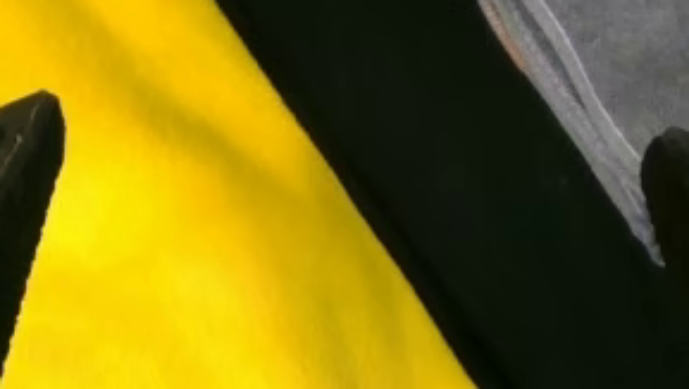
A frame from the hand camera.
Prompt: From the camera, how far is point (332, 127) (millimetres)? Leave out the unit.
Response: 268

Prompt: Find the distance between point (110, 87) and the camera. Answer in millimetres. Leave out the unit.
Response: 259

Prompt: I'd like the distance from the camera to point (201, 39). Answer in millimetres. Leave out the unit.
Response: 266

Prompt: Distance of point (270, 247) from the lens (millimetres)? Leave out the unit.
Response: 262

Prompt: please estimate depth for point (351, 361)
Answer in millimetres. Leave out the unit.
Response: 265

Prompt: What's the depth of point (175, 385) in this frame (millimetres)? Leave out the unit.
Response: 262

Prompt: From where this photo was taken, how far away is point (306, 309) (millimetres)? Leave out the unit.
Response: 263

